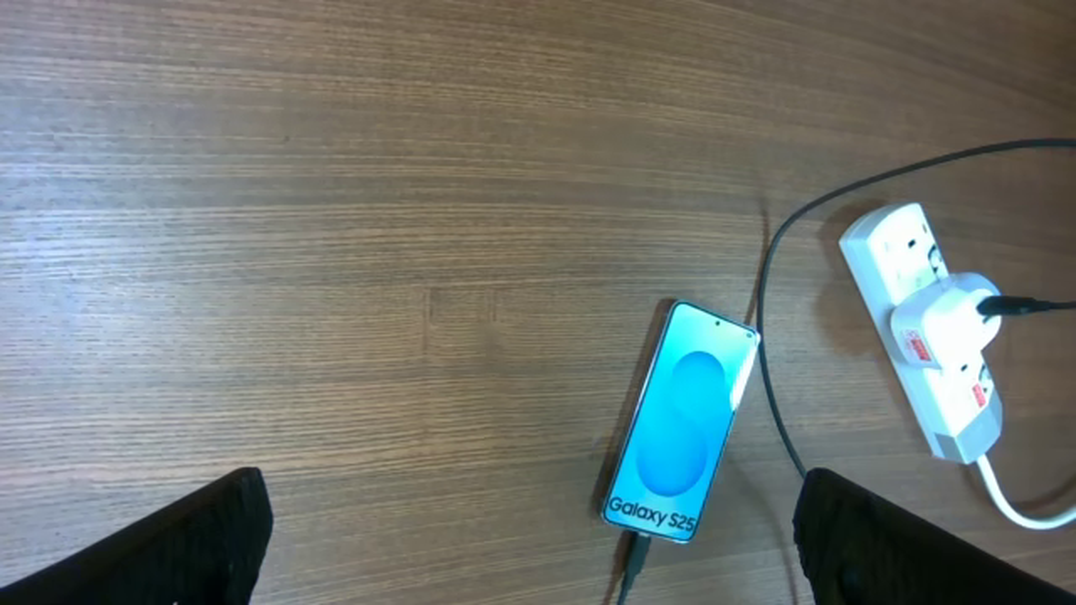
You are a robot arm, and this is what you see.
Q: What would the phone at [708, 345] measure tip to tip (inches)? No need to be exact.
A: I make the phone at [708, 345] about 6 in.
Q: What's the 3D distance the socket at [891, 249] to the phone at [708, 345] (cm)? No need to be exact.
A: Roughly 15 cm in a straight line.
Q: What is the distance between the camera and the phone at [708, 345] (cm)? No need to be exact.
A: I'd estimate 35 cm.
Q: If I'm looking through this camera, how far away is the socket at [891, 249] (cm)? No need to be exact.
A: Roughly 37 cm.
